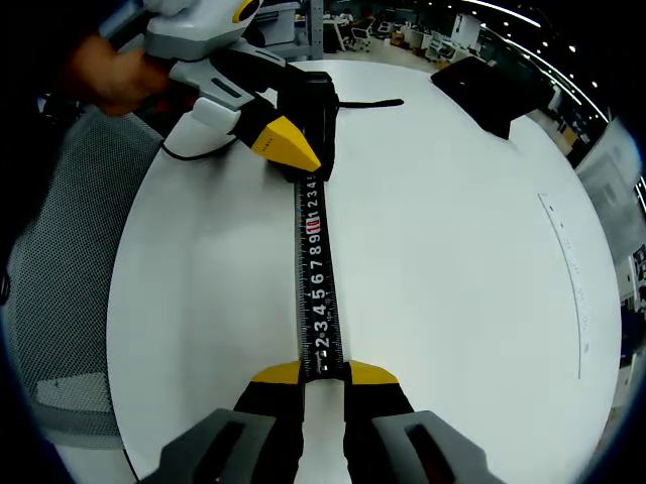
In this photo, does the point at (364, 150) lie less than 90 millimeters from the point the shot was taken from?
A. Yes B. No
B. No
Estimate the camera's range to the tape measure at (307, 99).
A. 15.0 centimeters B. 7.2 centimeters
A. 15.0 centimeters
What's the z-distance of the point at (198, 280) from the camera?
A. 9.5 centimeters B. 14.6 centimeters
B. 14.6 centimeters
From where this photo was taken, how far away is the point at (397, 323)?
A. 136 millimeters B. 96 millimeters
A. 136 millimeters
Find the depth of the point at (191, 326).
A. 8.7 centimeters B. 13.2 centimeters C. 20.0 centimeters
B. 13.2 centimeters
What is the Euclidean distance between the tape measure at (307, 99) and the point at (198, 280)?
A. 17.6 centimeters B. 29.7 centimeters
A. 17.6 centimeters
